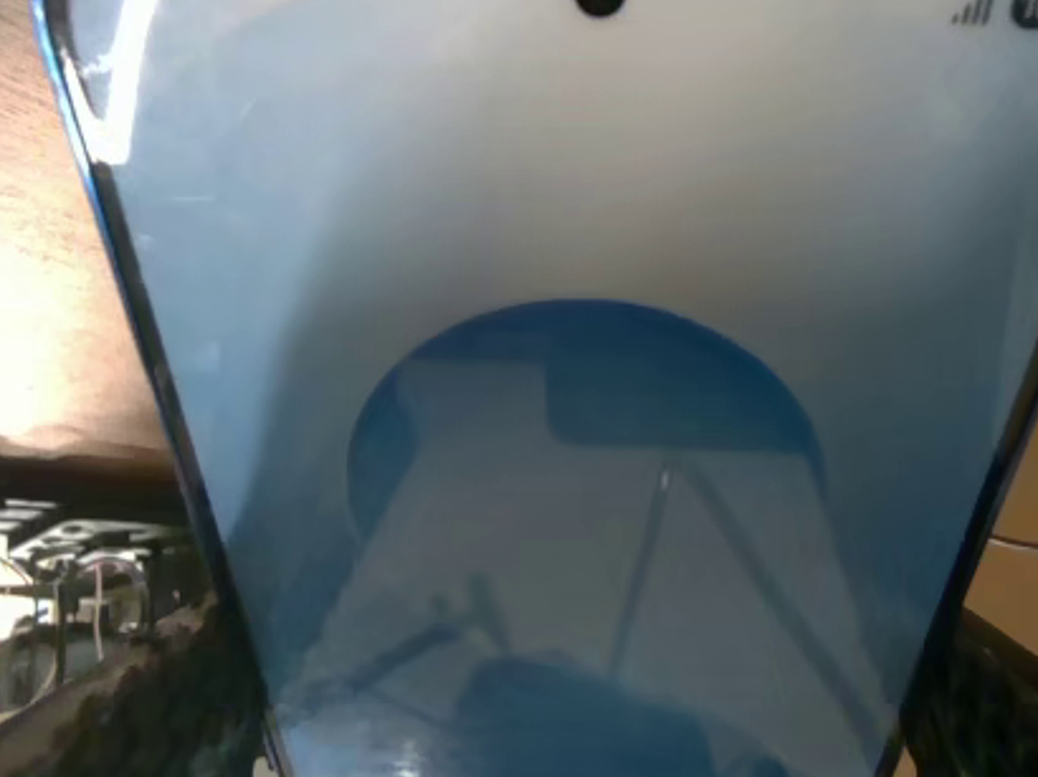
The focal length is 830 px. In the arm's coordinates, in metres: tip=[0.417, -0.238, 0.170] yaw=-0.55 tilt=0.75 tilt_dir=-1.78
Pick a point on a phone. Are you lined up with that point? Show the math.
Phone: pixel (608, 193)
Going straight down, the gripper lands at: (592, 641)
Offset right in the picture ≈ 0.010 m
Offset up in the picture ≈ 0.049 m
Picture right, in the arm's axes = (cos(yaw), sin(yaw)) = (cos(-0.55), sin(-0.55)) = (0.853, -0.523)
Picture up, in the arm's axes = (-sin(yaw), cos(yaw)) = (0.523, 0.853)
Move = offset right · picture right + offset up · picture up = 0.010 · (0.853, -0.523) + 0.049 · (0.523, 0.853) = (0.034, 0.037) m
Goal = tip + move = (0.417, -0.238) + (0.034, 0.037) = (0.451, -0.201) m
Distance to move = √(0.034² + 0.037²) = 0.050 m
Lined up (within 0.02 m)? 0.050 ≥ 0.02, so no
